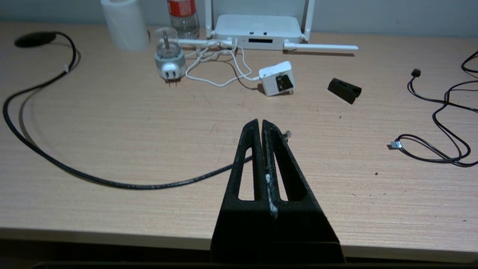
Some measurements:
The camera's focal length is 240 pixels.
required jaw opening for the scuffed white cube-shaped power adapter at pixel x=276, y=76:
0.056m
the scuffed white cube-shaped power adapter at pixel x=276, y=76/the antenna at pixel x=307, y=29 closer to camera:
the scuffed white cube-shaped power adapter
